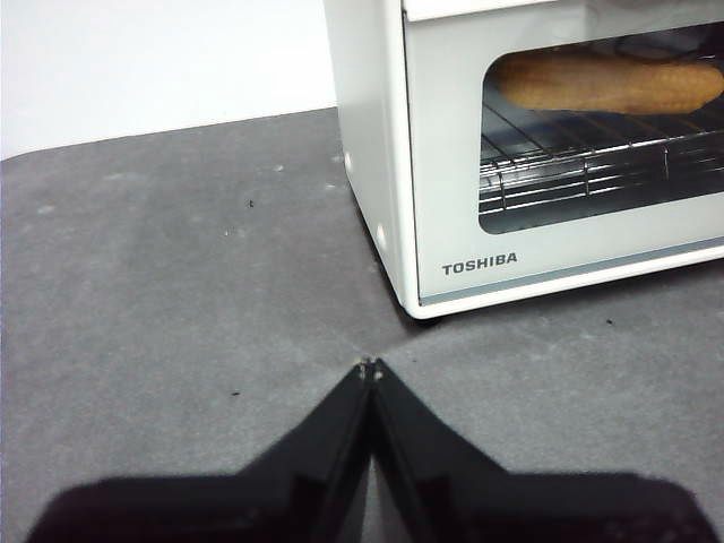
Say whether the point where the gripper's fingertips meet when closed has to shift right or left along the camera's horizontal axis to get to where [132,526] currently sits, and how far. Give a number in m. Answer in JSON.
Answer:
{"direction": "left", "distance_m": 0.025}

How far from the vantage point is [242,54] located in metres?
0.66

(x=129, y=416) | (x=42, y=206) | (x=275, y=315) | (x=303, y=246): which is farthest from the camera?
(x=42, y=206)

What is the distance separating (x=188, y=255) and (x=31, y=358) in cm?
12.9

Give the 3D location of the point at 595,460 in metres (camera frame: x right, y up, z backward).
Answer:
(0.100, -0.084, -0.230)

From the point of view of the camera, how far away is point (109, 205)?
1.662 feet

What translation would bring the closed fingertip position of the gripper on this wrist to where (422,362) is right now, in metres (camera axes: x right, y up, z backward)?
(0.028, -0.021, -0.167)

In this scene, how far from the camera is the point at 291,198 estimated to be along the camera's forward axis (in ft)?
1.58

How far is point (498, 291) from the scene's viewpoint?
0.916ft

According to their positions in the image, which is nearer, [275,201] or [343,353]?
[343,353]

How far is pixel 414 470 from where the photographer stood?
0.08 m

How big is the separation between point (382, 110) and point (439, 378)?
14.3 cm

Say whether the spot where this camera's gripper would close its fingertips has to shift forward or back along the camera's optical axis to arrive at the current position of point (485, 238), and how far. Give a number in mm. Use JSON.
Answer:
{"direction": "forward", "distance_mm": 138}

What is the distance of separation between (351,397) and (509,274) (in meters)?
0.19

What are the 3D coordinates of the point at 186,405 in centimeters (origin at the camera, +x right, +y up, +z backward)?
(-10.0, -7.2, -27.9)

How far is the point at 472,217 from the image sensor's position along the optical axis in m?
0.25

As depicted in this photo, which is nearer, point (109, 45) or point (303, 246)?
point (303, 246)

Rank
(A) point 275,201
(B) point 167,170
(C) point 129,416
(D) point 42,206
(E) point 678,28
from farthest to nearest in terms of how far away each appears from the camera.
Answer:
(B) point 167,170
(D) point 42,206
(A) point 275,201
(C) point 129,416
(E) point 678,28

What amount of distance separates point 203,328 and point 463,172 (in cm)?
19.7

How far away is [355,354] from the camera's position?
0.30 m

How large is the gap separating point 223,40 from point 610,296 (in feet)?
1.82

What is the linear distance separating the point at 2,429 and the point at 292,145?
410 millimetres

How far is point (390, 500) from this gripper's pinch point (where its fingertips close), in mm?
28

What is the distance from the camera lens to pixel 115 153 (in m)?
0.63

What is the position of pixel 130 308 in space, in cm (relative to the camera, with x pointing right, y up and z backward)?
(-16.7, -2.5, -35.9)

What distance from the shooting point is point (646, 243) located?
285mm

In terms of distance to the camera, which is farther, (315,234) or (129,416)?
(315,234)
